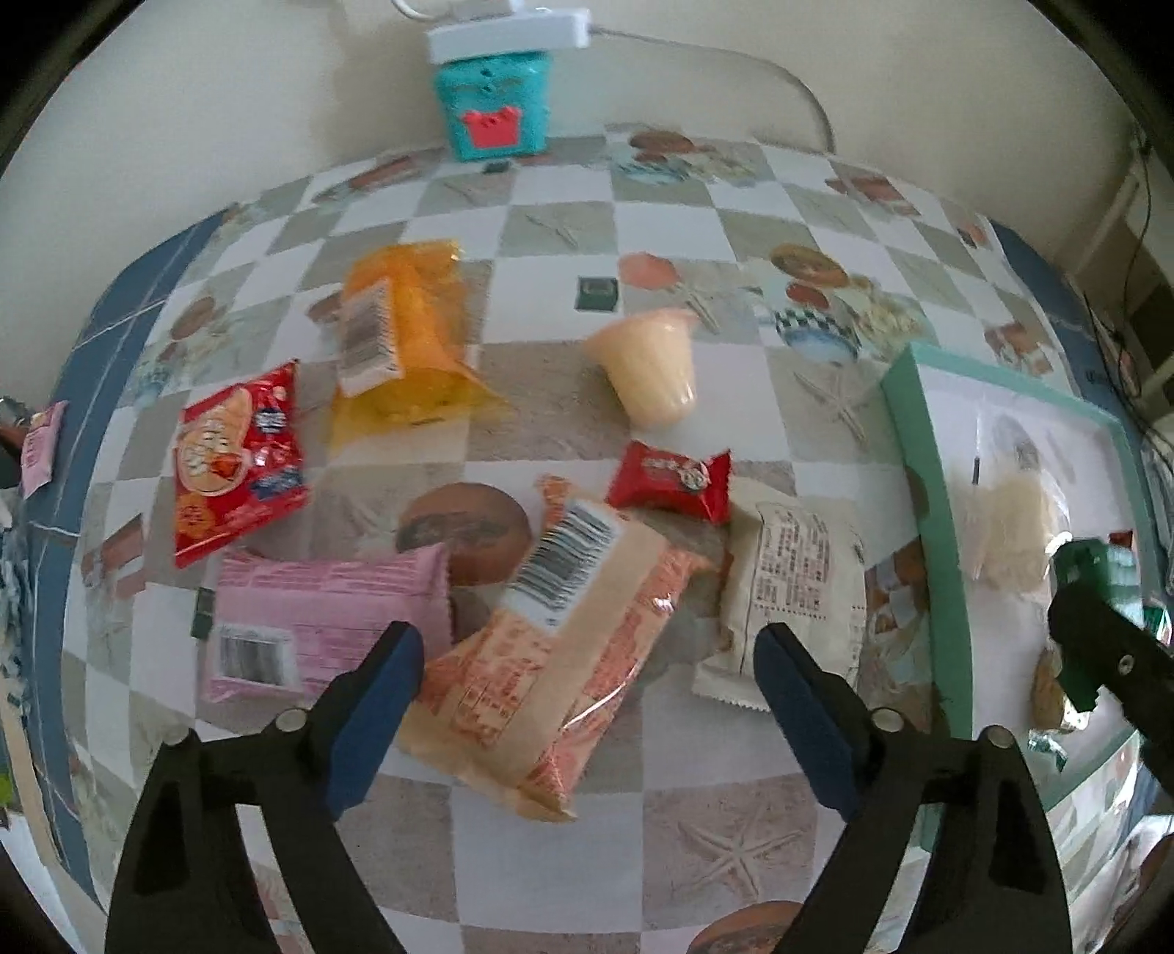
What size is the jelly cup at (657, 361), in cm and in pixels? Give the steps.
Physical size ≈ 4.2 cm
Opposite edges: (629, 315), (689, 413)
Apparent size = √((689 − 629)² + (413 − 315)²) = 115 px
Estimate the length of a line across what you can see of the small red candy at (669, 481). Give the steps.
Physical size ≈ 4.2 cm
Opposite edges: (614, 475), (729, 489)
Apparent size = √((729 − 614)² + (489 − 475)²) = 116 px
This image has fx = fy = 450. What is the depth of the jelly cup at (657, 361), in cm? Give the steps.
Depth = focal length × physical size ÷ apparent size = 450 × 4.2 ÷ 115 = 16.4 cm
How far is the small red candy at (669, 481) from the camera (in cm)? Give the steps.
Depth = focal length × physical size ÷ apparent size = 450 × 4.2 ÷ 116 = 16.3 cm
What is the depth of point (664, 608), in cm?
12.9
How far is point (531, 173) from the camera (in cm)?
25.5
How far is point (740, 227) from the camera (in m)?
0.229
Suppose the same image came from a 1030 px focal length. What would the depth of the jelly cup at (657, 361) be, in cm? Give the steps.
Depth = focal length × physical size ÷ apparent size = 1030 × 4.2 ÷ 115 = 37.6 cm
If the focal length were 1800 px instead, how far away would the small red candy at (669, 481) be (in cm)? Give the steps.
Depth = focal length × physical size ÷ apparent size = 1800 × 4.2 ÷ 116 = 65.2 cm
